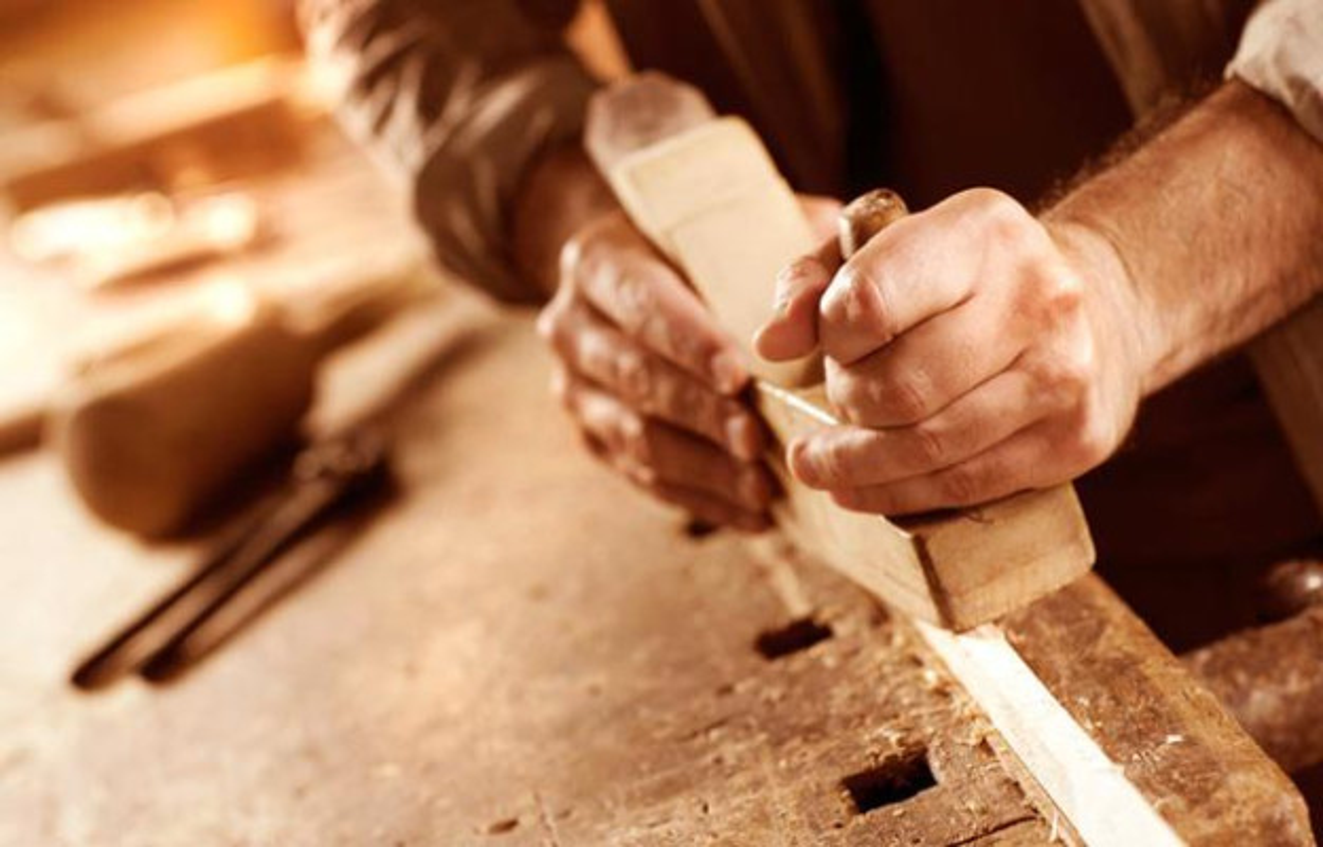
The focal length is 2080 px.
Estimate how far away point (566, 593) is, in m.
0.791
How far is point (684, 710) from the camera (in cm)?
67.6
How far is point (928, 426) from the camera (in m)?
0.585
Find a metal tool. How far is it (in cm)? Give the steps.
Location: (240, 562)
Edge pixels: (87, 689), (379, 435)
Size in the image = sqrt((379 - 87)^2 + (689 - 435)^2) = 387 px
True size: about 17.0 cm
Depth = focal length * true size / size in the image = 2080 * 17.0 / 387 = 91.4 cm
